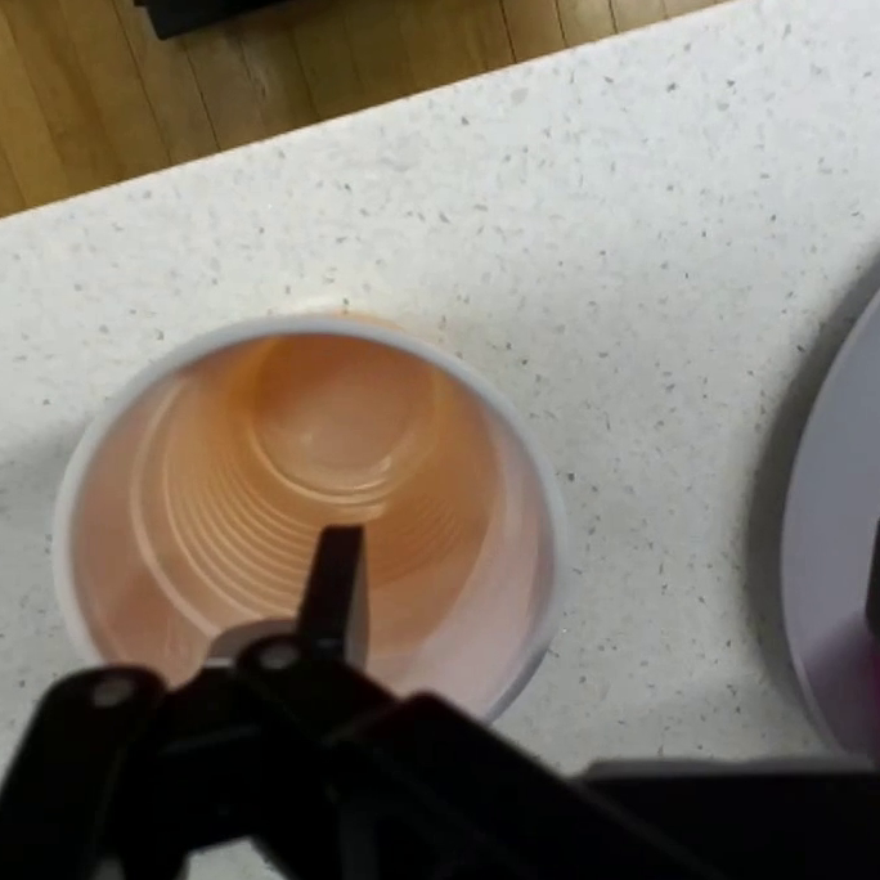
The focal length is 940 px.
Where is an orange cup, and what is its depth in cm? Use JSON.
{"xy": [306, 422], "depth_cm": 27.7}
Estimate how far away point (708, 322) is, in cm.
28.1
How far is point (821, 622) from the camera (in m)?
0.302
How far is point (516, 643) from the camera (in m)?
0.185
